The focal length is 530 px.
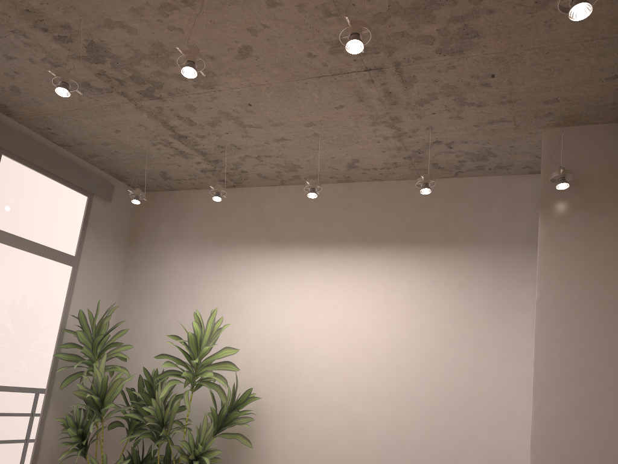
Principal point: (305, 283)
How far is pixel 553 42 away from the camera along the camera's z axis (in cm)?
268

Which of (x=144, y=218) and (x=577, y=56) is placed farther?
(x=144, y=218)

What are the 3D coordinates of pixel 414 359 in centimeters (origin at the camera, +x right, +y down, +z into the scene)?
(85, 59, 417)

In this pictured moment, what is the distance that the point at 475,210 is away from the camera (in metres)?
4.25

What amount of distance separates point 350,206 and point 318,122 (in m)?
1.08

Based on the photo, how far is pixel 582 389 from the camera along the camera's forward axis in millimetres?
3050

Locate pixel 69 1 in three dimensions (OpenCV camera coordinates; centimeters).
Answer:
(-126, -150, 284)

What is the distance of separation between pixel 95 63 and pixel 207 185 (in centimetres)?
196

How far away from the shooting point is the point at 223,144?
4.31 meters

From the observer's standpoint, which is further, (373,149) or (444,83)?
(373,149)

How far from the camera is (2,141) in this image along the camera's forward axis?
4226 millimetres

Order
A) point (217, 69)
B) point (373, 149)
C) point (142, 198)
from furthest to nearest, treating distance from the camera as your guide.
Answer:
point (142, 198) > point (373, 149) > point (217, 69)

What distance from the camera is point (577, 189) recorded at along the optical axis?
3.31m

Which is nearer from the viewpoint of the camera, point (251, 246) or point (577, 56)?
point (577, 56)

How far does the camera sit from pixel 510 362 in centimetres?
390

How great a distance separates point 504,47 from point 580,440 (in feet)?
7.15

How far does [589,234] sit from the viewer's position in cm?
322

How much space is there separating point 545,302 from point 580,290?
0.66 ft

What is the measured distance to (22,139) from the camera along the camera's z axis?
4378 millimetres

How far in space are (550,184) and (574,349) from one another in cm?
105

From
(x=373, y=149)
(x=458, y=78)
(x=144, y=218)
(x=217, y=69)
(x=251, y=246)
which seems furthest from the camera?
(x=144, y=218)

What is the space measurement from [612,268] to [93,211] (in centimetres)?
440

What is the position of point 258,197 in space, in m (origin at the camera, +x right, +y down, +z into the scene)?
(-0.45, -0.82, 5.11)
